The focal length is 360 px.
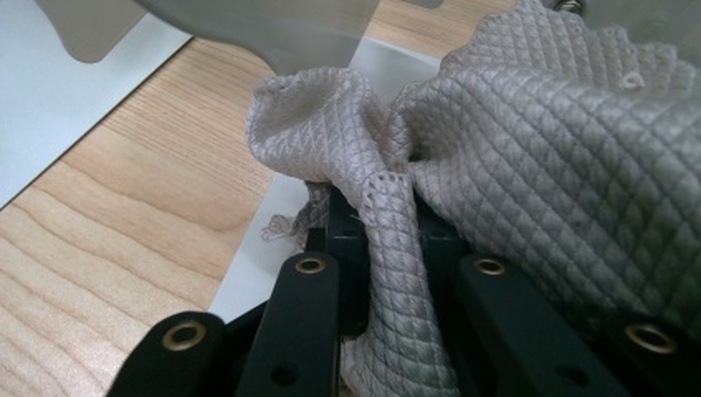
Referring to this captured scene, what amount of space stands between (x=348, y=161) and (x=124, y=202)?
8.8 cm

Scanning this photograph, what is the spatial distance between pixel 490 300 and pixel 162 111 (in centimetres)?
13.3

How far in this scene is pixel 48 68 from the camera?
0.14m

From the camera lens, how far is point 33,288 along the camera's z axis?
11.2cm

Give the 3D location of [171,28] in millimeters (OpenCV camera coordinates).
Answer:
(-76, -72, 153)

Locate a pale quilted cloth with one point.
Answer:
(529, 141)

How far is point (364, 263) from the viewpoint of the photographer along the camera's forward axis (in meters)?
0.08

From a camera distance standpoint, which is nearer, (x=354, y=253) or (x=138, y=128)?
(x=354, y=253)

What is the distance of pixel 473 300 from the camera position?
6.4cm

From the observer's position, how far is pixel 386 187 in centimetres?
8.0

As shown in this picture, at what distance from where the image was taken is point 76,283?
11.3 cm

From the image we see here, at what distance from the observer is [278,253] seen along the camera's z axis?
4.49 inches

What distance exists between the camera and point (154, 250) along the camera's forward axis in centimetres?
11.7

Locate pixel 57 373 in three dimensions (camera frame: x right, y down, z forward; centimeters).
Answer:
(-8.4, 5.0, 10.3)

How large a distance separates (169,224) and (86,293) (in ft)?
0.10

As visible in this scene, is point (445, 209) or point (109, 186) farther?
point (109, 186)

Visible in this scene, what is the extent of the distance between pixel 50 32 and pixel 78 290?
0.378ft
